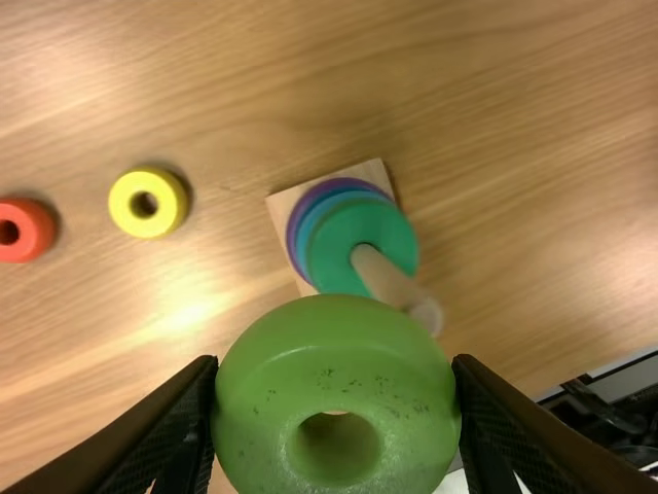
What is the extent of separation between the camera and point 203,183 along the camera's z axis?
0.28 meters

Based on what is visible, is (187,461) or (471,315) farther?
(471,315)

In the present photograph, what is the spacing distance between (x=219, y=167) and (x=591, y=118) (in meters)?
0.28

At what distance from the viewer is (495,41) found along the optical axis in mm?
286

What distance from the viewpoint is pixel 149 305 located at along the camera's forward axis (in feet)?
0.96

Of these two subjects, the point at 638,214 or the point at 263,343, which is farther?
the point at 638,214

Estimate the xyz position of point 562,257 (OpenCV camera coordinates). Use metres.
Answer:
(0.187, 0.010, 0.324)

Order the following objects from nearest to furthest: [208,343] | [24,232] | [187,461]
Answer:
[187,461], [24,232], [208,343]

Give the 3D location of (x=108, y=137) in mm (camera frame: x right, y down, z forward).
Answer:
(-151, -73, 268)

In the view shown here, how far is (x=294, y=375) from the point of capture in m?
0.08

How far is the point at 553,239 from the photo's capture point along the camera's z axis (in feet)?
1.05

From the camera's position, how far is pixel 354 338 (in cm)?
7.7

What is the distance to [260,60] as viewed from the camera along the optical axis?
0.888 ft

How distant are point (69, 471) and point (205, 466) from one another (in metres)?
0.04

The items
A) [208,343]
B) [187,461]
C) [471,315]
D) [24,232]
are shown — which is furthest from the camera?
[471,315]

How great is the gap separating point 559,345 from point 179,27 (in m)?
0.38

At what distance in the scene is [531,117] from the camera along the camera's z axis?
0.30 metres

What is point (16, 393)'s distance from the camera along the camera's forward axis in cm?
29.3

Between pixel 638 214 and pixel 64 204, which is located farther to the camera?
pixel 638 214

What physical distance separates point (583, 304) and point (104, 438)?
1.206 ft

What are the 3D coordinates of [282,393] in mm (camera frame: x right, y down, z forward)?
(-10, 29, 77)

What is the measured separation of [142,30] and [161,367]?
236 millimetres

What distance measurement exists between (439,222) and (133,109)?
0.23 meters
